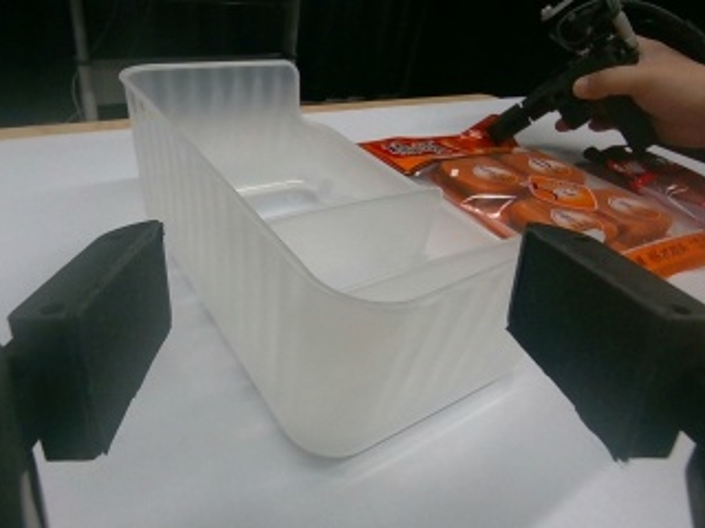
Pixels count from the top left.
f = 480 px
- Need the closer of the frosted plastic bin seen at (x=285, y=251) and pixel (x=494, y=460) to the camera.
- The frosted plastic bin seen at (x=285, y=251), I think.
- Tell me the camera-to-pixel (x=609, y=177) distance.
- Maybe 46.9 centimeters.
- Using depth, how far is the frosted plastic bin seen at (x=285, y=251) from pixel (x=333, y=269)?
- About 11.7 centimeters.
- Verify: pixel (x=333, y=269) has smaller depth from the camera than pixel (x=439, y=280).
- no
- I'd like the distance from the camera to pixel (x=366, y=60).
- Depth: 263.9 centimeters.
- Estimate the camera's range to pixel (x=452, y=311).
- I'd estimate 14.7 centimeters.
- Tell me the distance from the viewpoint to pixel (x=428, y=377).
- I'd say 17.3 centimeters.
